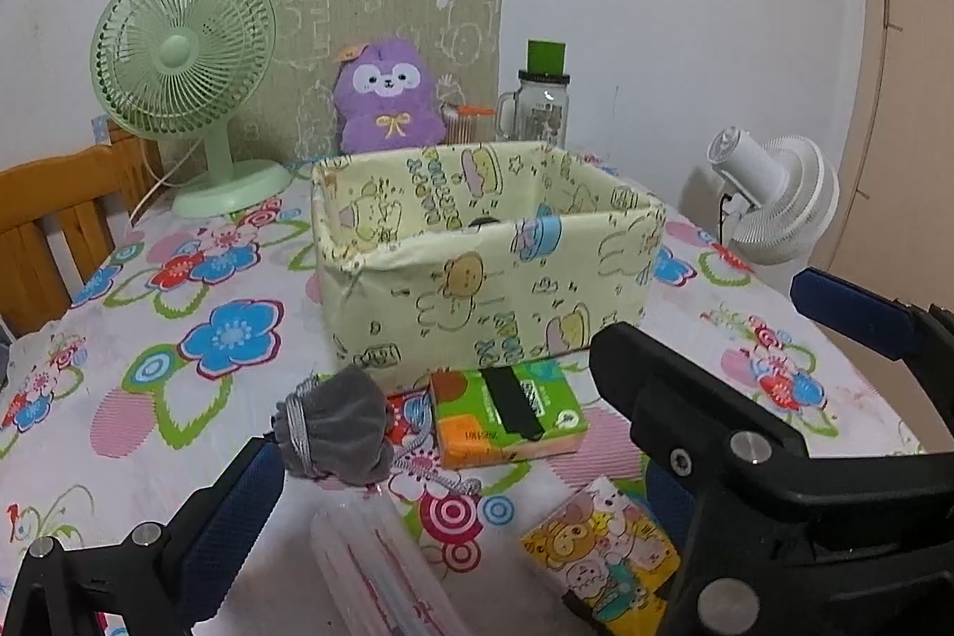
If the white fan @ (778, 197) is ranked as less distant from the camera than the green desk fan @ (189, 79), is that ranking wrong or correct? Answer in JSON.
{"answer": "wrong"}
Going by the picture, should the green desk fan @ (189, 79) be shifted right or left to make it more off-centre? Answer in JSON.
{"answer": "left"}
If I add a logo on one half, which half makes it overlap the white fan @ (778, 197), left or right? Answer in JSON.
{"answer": "right"}
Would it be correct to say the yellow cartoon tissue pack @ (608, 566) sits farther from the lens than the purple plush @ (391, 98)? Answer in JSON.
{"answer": "no"}
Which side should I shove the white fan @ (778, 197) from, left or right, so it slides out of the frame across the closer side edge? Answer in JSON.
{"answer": "left"}
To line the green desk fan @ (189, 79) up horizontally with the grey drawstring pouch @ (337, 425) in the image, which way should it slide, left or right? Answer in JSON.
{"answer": "right"}
